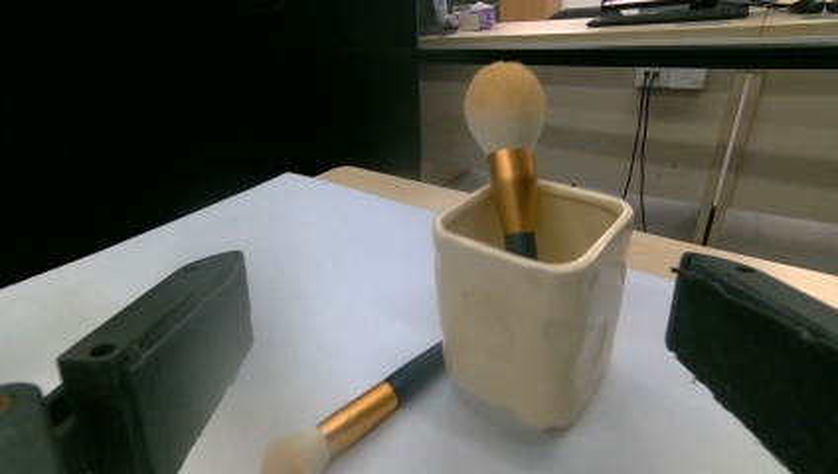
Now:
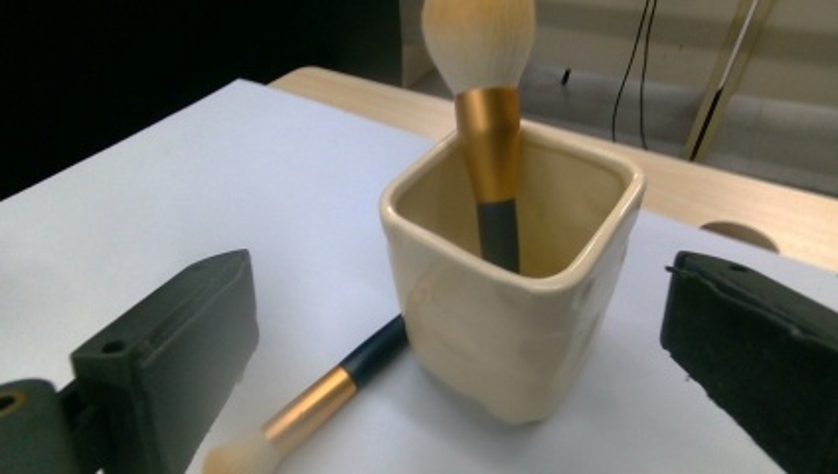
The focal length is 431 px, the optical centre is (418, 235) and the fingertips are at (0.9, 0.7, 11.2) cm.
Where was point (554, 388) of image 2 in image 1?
[575, 386]
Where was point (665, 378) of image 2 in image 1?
[675, 399]
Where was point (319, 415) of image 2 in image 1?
[364, 422]
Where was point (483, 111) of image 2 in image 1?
[509, 165]
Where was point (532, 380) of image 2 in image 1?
[555, 367]
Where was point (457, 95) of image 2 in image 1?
[488, 156]
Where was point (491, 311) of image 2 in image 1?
[520, 295]
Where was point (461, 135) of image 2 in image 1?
[492, 184]
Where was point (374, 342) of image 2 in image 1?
[416, 362]
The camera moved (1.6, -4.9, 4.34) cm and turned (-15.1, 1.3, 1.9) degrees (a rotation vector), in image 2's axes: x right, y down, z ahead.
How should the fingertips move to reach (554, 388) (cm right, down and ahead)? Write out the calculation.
In image 1: (575, 386)
Lens distortion: small
With the camera's turn undone = (575, 386) rotated by (15.1, -1.3, -1.9) degrees = (559, 261)
Disparity in y = 261 - 388 = -127 px
Pixels from centre = 261 - 235 = 26 px
Depth = (focal length * move down - pixels from centre * move ahead) / disparity = (431 * (-4.9) - 26 * 4.34) / (-127) = (-2111.9 - 112.84) / (-127) = -2224.74 / (-127) = 17.5 cm
Right of the camera = (x - centre x) * depth / focal length = (554 - 418) * 17.5 / 431 = 5.5 cm
Down from the camera = (y - centre y) * depth / focal length = (388 - 235) * 17.5 / 431 = 6.2 cm
From the fingertips = (right, down, depth) - fingertips = (5.5, 6.2, 17.5) - (0.9, 0.7, 11.2) = (4.6, 5.5, 6.3) cm
Is that point where the fingertips would close? no
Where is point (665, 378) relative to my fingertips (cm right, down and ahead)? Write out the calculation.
In image 1: (675, 399)
Lens distortion: small
With the camera's turn undone = (675, 399) rotated by (15.1, -1.3, -1.9) degrees = (651, 269)
Disparity in y = 269 - 378 = -109 px
Pixels from centre = 269 - 235 = 34 px
Depth = (focal length * move down - pixels from centre * move ahead) / disparity = (431 * (-4.9) - 34 * 4.34) / (-109) = (-2111.9 - 147.56) / (-109) = -2259.46 / (-109) = 20.7 cm
Right of the camera = (x - centre x) * depth / focal length = (665 - 418) * 20.7 / 431 = 11.9 cm
Down from the camera = (y - centre y) * depth / focal length = (378 - 235) * 20.7 / 431 = 6.9 cm
From the fingertips = (right, down, depth) - fingertips = (11.9, 6.9, 20.7) - (0.9, 0.7, 11.2) = (11.0, 6.2, 9.5) cm
Is that point where the fingertips would close? no
